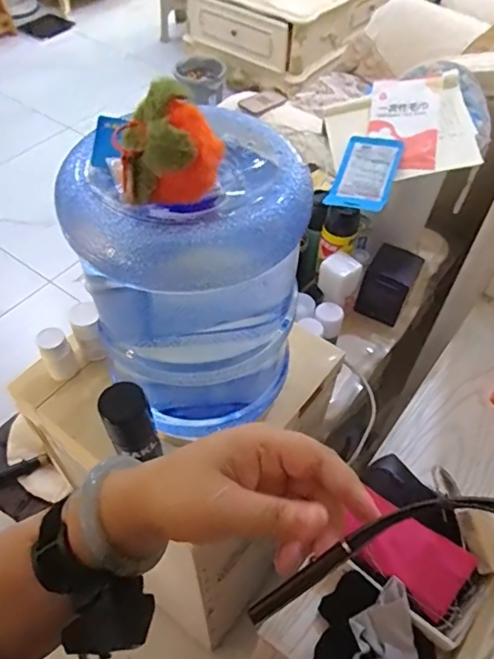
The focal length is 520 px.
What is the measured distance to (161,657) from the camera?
812mm

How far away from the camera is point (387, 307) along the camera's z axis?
111.2 centimetres

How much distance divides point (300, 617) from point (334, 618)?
4.0 cm

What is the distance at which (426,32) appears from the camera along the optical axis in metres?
2.272

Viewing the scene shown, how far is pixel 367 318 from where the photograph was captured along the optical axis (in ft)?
3.686

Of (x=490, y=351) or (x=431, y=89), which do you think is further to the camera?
(x=431, y=89)

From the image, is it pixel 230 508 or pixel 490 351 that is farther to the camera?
pixel 490 351

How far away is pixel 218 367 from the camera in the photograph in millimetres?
532

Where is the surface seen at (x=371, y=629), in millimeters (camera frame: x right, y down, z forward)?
(137, 331, 551)

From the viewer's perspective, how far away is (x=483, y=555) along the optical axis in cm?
59.2

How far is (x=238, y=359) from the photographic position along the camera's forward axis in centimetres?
53.1

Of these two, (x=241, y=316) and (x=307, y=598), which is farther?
(x=307, y=598)

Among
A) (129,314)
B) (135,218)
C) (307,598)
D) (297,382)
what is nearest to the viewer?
(135,218)

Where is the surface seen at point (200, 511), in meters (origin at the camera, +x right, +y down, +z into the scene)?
(-0.025, 0.098, 0.273)

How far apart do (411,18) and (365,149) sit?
1.637 metres

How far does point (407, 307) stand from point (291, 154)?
2.649 feet

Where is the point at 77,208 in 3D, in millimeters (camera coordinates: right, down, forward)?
(-123, -88, 384)

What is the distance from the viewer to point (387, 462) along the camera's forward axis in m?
0.665

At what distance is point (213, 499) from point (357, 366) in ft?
2.761

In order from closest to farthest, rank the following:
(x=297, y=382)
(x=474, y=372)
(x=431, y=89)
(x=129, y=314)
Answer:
(x=129, y=314) → (x=297, y=382) → (x=474, y=372) → (x=431, y=89)

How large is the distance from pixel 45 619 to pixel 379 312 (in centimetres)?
92.1

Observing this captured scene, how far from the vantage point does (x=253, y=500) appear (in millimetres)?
265

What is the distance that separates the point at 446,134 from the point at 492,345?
15.91 inches
